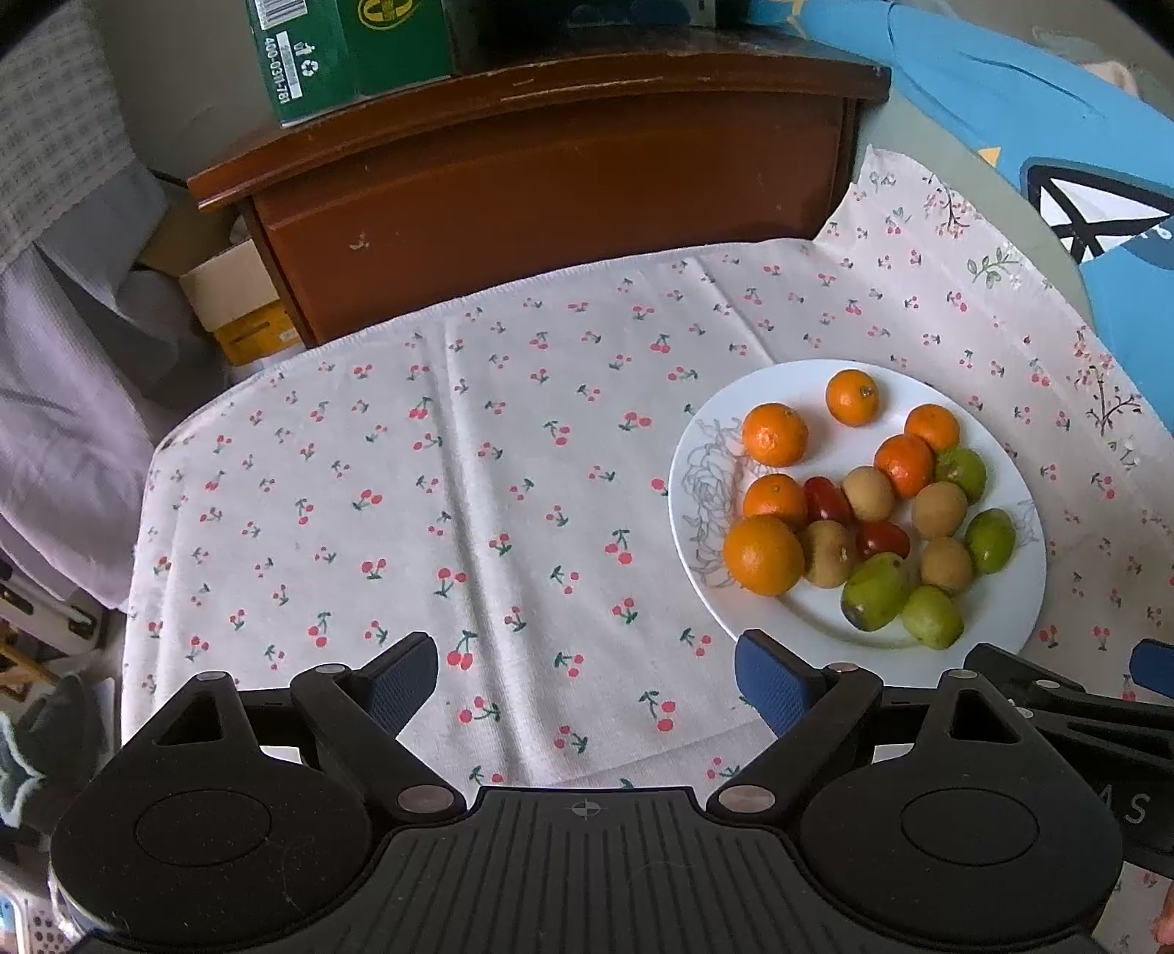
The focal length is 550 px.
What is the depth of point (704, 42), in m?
0.284
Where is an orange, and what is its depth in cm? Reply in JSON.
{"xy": [760, 551], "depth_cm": 20.8}
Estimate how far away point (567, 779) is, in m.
0.199
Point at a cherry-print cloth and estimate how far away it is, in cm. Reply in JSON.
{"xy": [458, 472], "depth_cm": 29.2}
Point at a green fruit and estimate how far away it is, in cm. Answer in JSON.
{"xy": [992, 531], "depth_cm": 20.8}
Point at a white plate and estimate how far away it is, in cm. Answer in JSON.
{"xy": [711, 475], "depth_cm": 26.2}
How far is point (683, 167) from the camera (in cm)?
33.5
